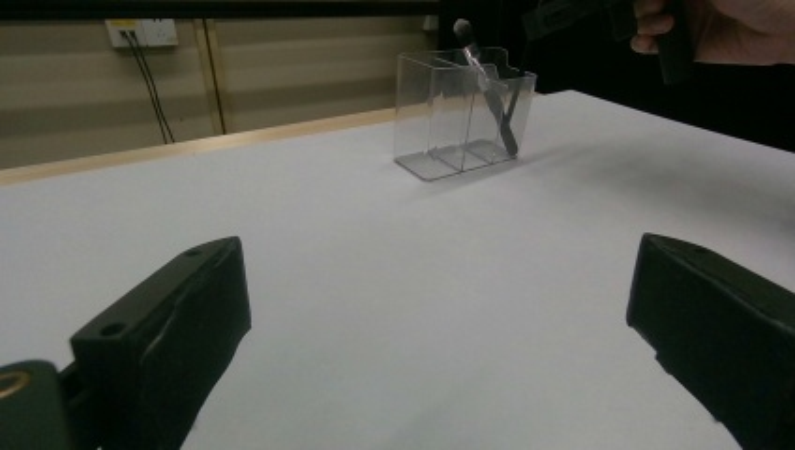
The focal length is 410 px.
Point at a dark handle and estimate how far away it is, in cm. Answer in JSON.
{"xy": [674, 42], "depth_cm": 34.6}
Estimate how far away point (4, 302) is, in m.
0.221
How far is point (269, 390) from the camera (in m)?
0.185
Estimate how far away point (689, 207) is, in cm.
35.7
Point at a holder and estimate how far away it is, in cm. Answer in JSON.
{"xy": [462, 100], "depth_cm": 34.5}
